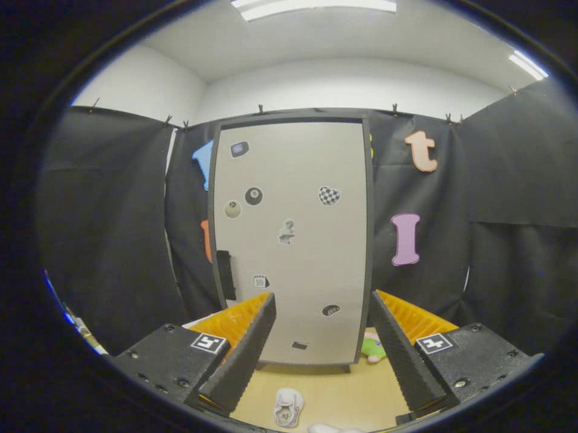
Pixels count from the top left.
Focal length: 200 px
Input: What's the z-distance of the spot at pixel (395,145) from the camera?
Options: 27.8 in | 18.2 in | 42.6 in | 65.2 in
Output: 42.6 in
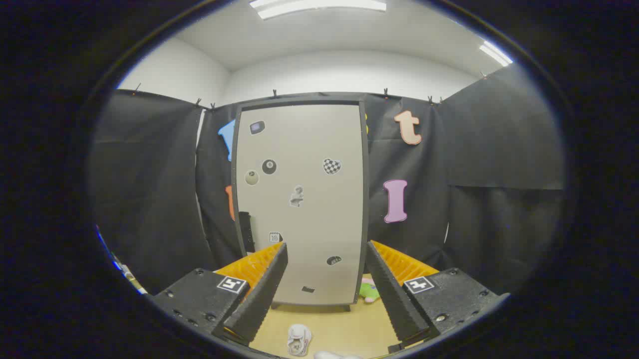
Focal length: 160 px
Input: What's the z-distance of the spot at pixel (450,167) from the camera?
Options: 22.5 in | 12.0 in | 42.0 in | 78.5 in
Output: 42.0 in
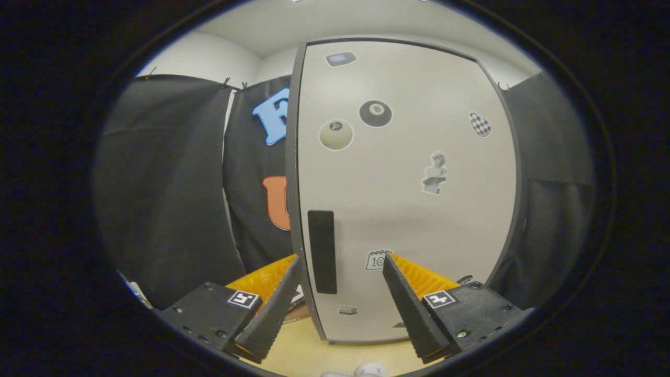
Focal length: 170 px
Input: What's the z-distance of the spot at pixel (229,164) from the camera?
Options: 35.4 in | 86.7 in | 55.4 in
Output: 35.4 in
